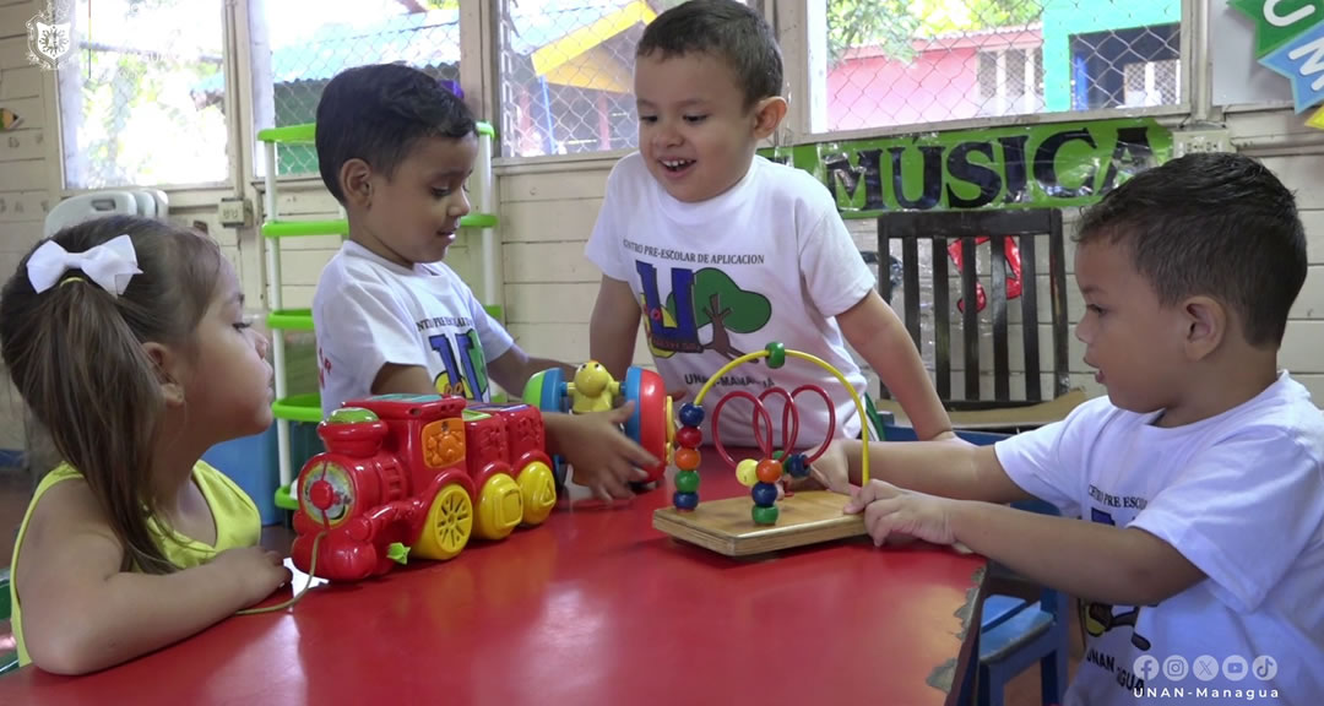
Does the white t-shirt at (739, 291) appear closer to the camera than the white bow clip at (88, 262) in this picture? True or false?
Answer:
False.
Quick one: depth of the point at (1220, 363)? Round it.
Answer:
123 cm.
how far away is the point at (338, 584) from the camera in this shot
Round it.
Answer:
110 cm.
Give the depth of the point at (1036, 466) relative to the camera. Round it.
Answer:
136 cm.
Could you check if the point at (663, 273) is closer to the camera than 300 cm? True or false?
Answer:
True.
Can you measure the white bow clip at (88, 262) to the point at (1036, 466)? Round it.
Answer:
80 cm.
